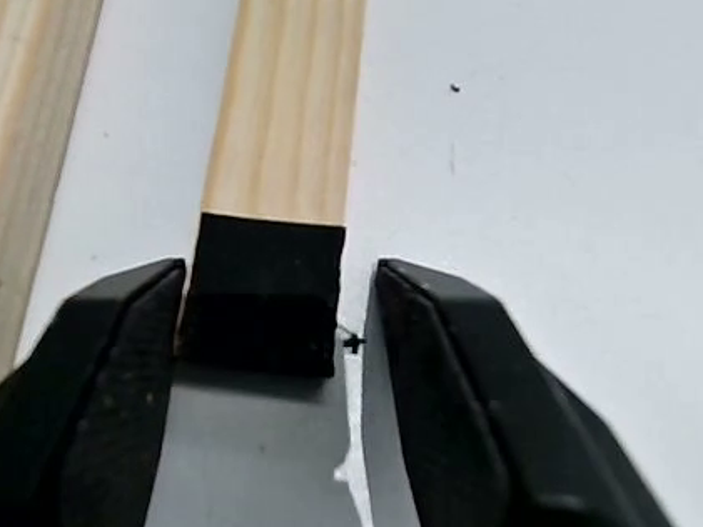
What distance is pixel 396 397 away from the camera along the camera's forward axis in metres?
0.084

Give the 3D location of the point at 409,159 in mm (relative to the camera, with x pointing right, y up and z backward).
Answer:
(13, 24, -119)

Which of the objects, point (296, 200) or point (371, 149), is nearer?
point (296, 200)

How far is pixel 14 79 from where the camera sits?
0.092 meters

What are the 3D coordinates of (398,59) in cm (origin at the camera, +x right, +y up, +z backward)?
(1.1, 5.0, -12.5)

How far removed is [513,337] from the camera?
0.229 feet

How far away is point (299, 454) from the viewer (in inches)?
3.72

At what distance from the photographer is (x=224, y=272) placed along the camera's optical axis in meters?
0.089

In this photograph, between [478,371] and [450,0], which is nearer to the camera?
[478,371]

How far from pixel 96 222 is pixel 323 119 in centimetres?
5.6

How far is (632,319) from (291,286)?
0.072 meters

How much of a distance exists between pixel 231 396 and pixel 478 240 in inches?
2.42

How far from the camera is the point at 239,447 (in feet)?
0.306

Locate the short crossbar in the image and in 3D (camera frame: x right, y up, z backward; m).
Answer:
(289, 64), at (-0.013, 0.043, -0.106)

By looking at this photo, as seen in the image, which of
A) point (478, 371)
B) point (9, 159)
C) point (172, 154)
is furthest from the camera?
point (172, 154)

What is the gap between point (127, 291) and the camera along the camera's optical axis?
2.80 inches

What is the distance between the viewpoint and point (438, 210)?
116mm

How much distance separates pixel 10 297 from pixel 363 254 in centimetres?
7.3
